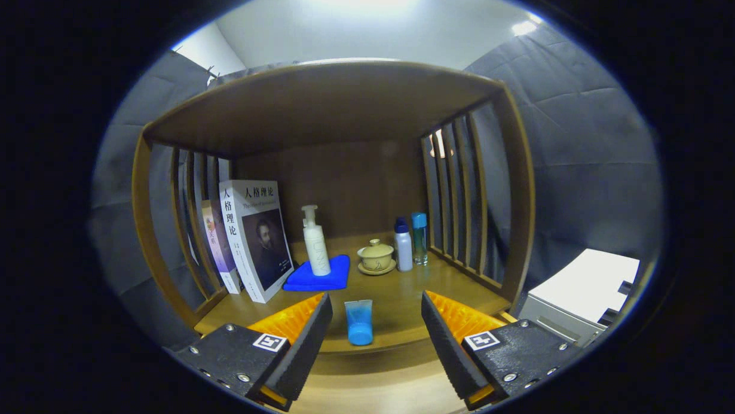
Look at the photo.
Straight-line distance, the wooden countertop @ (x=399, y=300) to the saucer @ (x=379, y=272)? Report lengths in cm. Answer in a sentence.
The distance separating the wooden countertop @ (x=399, y=300) and the saucer @ (x=379, y=272) is roughly 11.0 cm.
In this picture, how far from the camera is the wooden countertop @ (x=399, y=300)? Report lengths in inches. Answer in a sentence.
Seen from the camera, the wooden countertop @ (x=399, y=300) lies at a depth of 12.0 in.
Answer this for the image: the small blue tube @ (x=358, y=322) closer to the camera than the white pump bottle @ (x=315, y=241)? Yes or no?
Yes
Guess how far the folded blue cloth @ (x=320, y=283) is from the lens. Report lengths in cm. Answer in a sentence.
Measured from the camera, the folded blue cloth @ (x=320, y=283) is 37.3 cm away.
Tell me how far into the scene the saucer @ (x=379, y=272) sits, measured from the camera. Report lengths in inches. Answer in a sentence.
The saucer @ (x=379, y=272) appears at a camera distance of 16.1 in.
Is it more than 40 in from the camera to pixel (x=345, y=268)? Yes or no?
No
